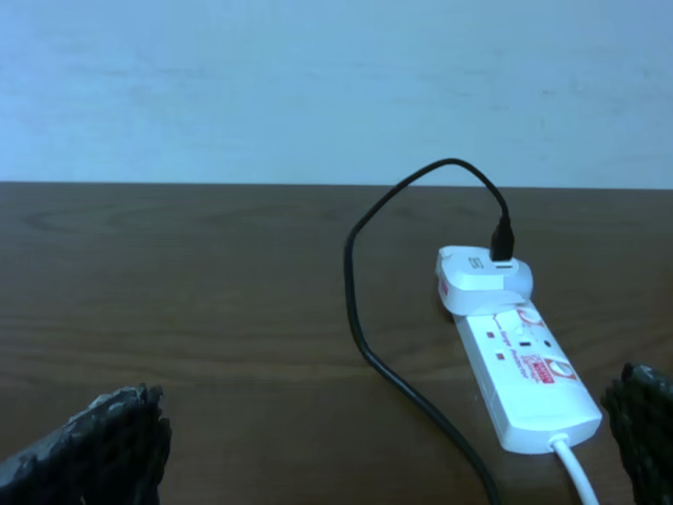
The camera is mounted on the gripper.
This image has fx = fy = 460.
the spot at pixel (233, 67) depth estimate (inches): 21
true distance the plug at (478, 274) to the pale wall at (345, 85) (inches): 13
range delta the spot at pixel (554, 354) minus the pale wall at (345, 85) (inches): -10
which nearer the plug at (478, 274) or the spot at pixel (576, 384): spot at pixel (576, 384)
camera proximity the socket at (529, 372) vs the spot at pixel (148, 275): socket at (529, 372)
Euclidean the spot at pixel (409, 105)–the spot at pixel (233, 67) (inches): 9
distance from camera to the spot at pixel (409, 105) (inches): 22
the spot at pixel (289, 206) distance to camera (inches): 22
